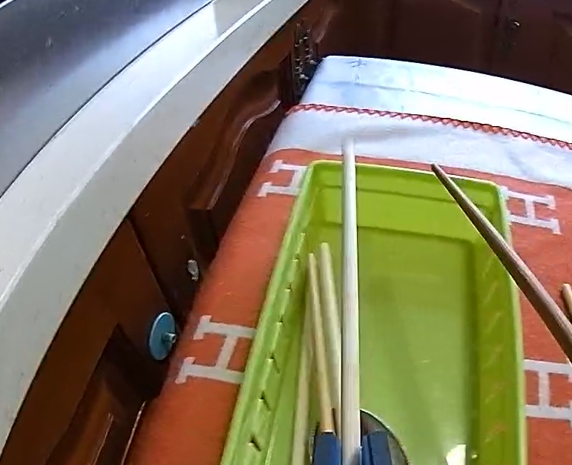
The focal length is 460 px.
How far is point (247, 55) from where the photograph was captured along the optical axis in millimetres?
370

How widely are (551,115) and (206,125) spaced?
346 mm

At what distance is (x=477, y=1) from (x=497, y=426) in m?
0.909

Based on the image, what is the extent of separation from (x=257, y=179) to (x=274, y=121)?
219 millimetres

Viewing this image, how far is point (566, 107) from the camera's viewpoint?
43.3 centimetres

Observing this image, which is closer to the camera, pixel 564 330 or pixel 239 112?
pixel 564 330

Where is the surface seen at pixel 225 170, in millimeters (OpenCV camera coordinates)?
(-58, -61, 435)

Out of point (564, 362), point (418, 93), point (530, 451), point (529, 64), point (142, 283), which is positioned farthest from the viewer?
point (529, 64)

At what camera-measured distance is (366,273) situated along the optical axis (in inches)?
10.65

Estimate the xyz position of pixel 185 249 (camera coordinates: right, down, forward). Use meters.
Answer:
(-0.082, 0.012, 0.368)

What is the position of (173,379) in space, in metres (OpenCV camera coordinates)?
(-0.062, 0.077, 0.232)

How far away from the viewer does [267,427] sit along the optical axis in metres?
0.195

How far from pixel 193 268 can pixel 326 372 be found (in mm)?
200

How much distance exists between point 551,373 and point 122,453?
11.60 inches

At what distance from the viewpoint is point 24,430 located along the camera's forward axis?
0.622 feet

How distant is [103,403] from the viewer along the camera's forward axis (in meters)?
0.274

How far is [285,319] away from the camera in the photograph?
22.4 centimetres

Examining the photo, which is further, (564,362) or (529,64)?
(529,64)

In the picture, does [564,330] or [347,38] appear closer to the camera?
[564,330]

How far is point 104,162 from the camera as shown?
0.710 ft

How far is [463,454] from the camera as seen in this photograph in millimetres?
187

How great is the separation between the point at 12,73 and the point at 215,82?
0.153m

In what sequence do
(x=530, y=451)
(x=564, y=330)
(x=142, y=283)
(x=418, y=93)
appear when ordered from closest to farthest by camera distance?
1. (x=564, y=330)
2. (x=530, y=451)
3. (x=142, y=283)
4. (x=418, y=93)
